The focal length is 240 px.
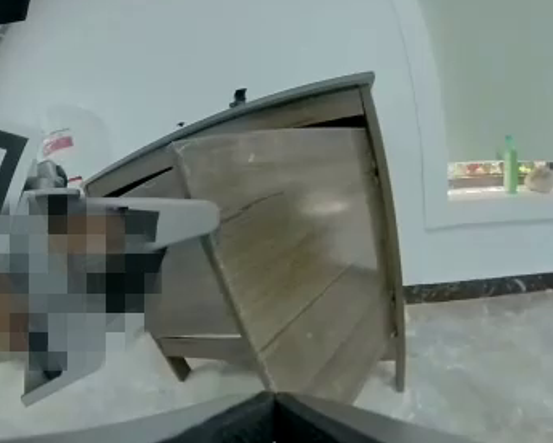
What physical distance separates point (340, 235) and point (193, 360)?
0.865 meters

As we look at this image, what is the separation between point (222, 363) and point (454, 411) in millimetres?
791

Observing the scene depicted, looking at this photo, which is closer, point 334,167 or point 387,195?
point 334,167

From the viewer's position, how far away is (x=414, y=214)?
0.839 m

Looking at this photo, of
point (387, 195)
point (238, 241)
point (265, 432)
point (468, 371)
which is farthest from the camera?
point (468, 371)

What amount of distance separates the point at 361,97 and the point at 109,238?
0.438 m

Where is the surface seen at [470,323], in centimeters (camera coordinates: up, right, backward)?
(-34.7, 73.6, -70.4)

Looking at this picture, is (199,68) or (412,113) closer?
(412,113)

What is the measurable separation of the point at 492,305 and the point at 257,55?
52.84 inches

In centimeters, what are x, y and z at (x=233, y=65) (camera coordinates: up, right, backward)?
(60.5, -16.2, -88.0)

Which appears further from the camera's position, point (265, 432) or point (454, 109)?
point (454, 109)

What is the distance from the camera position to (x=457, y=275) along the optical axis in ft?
2.725

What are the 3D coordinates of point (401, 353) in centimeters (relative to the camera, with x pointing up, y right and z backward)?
(-31.4, 31.3, -49.3)

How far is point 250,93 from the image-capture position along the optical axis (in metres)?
0.891

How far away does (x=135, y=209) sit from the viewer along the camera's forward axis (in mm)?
137

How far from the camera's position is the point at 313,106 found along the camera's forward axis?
17.12 inches

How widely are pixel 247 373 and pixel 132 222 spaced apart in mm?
794

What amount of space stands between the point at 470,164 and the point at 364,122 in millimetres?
759

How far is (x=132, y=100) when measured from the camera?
1.023 meters

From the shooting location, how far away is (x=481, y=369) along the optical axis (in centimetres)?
50.6

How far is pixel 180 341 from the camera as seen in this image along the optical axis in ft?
2.218

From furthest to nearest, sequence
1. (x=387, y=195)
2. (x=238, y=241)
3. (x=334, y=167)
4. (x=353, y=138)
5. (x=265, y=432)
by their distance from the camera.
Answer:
1. (x=387, y=195)
2. (x=353, y=138)
3. (x=334, y=167)
4. (x=238, y=241)
5. (x=265, y=432)

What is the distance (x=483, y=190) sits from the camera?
2.640ft
